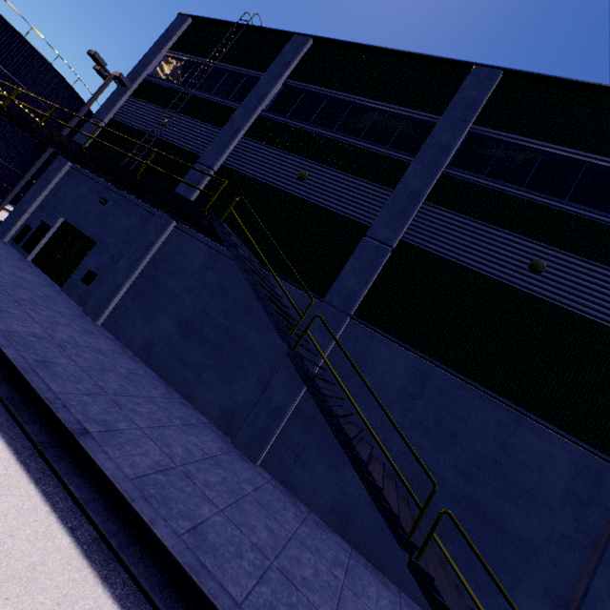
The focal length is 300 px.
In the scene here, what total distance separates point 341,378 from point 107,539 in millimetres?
6013

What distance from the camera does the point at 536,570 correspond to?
6492mm

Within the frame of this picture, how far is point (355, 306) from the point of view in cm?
910

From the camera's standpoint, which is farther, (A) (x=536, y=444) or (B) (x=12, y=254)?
(B) (x=12, y=254)

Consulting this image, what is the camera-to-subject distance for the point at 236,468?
759 centimetres

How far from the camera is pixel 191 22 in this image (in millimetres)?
16453

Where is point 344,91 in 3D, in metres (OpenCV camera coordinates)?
(1.57, -8.51, 12.13)

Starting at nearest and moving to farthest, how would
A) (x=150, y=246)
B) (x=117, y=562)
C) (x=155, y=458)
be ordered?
(x=117, y=562), (x=155, y=458), (x=150, y=246)

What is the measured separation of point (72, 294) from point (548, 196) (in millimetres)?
17069

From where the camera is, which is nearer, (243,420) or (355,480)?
(355,480)

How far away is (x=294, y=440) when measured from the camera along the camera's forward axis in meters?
8.52

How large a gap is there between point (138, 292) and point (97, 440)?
286 inches

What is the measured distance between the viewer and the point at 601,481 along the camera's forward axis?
21.9ft

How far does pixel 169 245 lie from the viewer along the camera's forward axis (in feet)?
39.1

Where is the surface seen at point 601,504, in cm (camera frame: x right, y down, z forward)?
(638, 429, 655)

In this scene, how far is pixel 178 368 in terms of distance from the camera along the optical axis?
1012cm

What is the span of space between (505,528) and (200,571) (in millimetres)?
6618

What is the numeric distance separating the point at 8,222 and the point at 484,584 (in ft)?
72.9

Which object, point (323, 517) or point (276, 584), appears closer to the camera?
point (276, 584)

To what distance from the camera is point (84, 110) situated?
50.6 feet

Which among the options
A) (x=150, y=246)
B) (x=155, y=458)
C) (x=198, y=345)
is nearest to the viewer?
(x=155, y=458)

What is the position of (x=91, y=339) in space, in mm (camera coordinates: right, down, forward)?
(-6731, 1094, 9594)

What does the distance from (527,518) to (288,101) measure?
1577 cm
